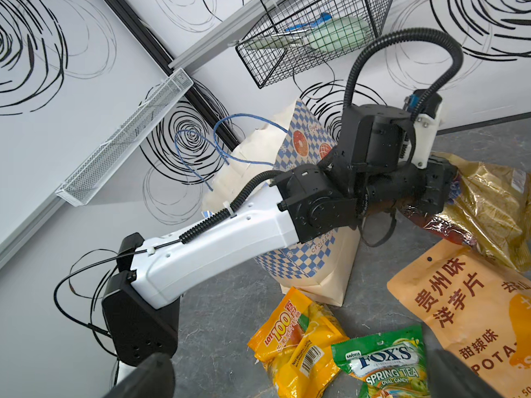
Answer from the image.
Q1. Tell me: which way should the gripper move sideways to avoid the bag seen at <311, 140>, left or right?
A1. left

Q2. Determine whether the gold-brown foil pack must move left or right to become horizontally centred in the image.
A2. left

Q3. Does a forward translation of 40 in leave the gripper's fingertips short of the point level with the bag seen at <311, 140>?
A3. nope

Q4. As seen in the frame, should the bag seen at <311, 140> be carried up or down to reach the gold-brown foil pack?
A4. down

Q5. Does a forward translation of 20 in carry the gripper's fingertips past the point level with the gold-brown foil pack?
A5. yep

